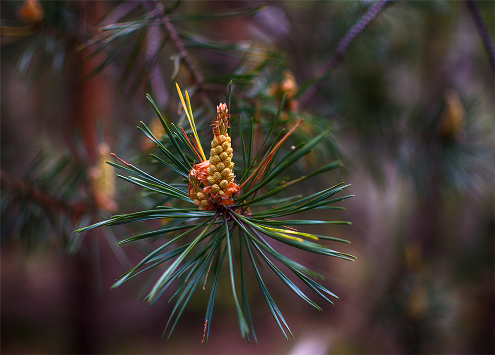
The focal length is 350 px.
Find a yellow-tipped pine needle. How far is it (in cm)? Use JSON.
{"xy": [190, 118], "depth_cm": 11.4}
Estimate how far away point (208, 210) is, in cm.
12.4
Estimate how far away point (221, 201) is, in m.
0.121
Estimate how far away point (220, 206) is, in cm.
12.3
